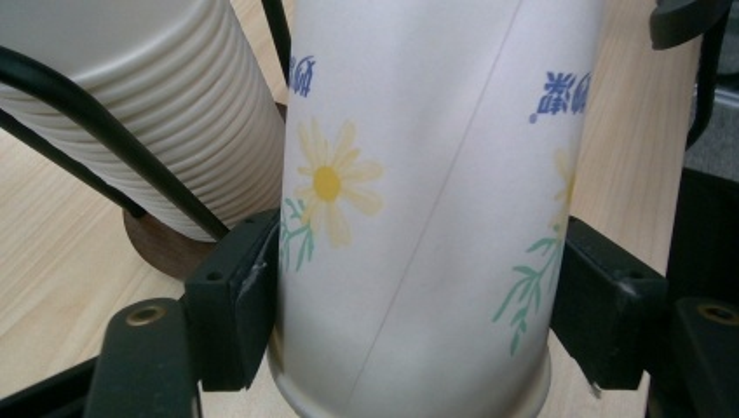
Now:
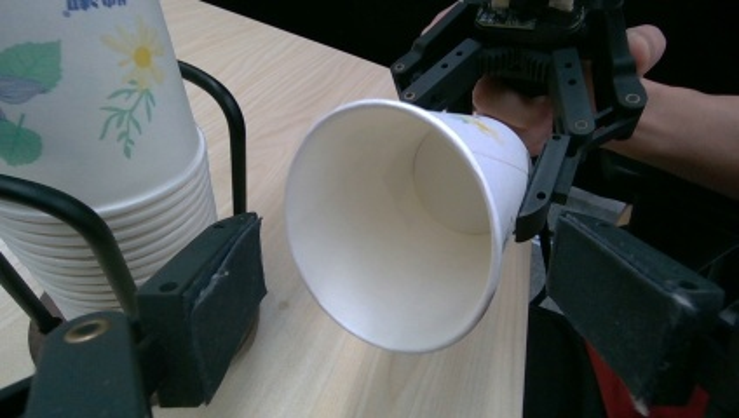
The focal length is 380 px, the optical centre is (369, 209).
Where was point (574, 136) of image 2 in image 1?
moved
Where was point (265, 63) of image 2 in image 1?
out of view
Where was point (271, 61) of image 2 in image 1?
out of view
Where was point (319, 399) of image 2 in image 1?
hidden
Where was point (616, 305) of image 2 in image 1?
on the gripper
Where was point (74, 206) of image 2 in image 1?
[26, 69]
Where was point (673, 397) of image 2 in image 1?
on the gripper
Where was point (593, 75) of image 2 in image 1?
out of view
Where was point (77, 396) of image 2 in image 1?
on the gripper
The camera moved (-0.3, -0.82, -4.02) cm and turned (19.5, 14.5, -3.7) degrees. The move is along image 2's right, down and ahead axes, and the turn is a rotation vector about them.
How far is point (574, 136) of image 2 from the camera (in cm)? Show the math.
Same point in image 1: it moved, so can't triangulate
Depth ≈ 14.4 cm
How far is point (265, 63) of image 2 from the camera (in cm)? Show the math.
Same point in image 1: out of view, so can't triangulate
Depth ≈ 46.7 cm
